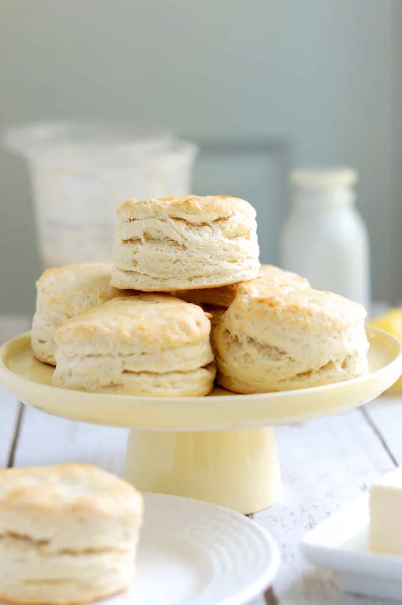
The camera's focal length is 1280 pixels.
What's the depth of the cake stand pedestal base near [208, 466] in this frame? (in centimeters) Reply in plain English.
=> The cake stand pedestal base near [208, 466] is at a depth of 57.9 centimeters.
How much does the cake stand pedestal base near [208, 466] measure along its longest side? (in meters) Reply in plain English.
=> The longest measurement of the cake stand pedestal base near [208, 466] is around 0.070 meters.
